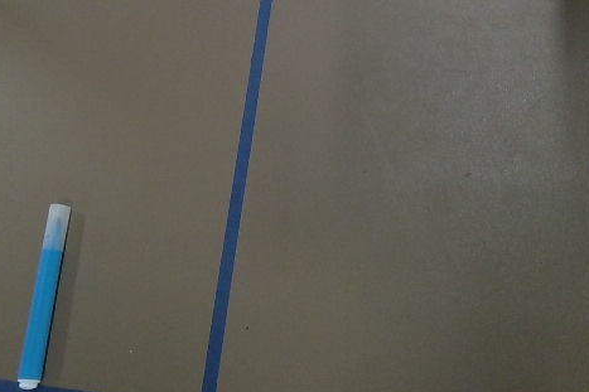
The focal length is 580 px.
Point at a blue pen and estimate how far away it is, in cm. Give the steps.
Pixel: (33, 361)
Edge pixels: (28, 388), (59, 204)
Apparent span = √((59 - 28)² + (388 - 204)²) = 187 px
Real span ≈ 13.3 cm
Distance = focal length × real span / apparent span = 580 × 13.3 / 187 = 41.3 cm
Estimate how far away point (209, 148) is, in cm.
43.7
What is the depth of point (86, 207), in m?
0.451
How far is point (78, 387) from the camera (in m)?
0.404
